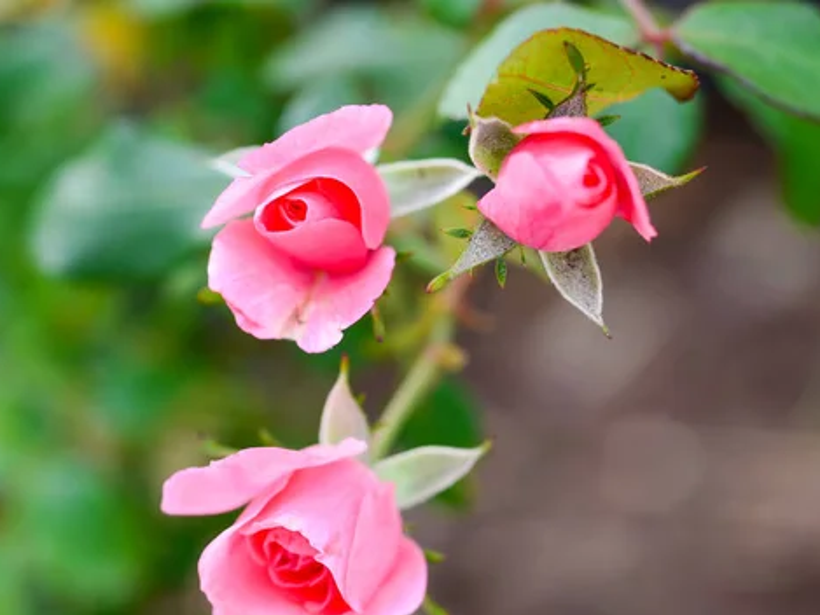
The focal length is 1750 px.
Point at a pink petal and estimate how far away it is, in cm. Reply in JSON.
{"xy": [243, 477], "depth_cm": 29.9}
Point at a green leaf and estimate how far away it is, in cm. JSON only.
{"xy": [562, 77], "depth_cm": 30.9}
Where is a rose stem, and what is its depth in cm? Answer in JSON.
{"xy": [422, 367], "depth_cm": 38.4}
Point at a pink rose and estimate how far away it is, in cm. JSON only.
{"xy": [301, 551], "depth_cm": 30.2}
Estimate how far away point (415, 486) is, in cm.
33.4
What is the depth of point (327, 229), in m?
0.302
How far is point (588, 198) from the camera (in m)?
0.281
